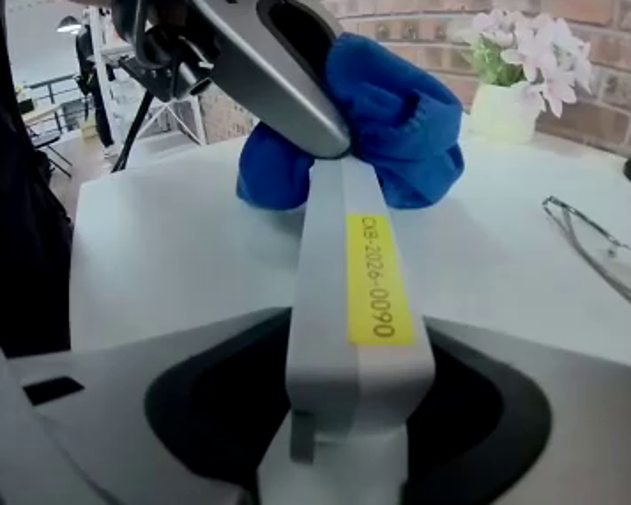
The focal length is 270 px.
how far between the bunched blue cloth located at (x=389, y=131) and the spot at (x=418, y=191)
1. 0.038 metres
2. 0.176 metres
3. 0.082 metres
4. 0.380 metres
1
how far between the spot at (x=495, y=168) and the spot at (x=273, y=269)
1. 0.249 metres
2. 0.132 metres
1
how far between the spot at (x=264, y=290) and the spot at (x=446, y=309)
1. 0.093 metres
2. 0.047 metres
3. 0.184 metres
1
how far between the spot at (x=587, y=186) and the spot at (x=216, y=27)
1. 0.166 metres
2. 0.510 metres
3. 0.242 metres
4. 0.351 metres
4
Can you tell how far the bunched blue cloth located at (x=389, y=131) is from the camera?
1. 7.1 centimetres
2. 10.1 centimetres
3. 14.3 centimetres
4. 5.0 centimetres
2
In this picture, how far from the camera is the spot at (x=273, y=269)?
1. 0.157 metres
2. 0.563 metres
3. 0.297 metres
1
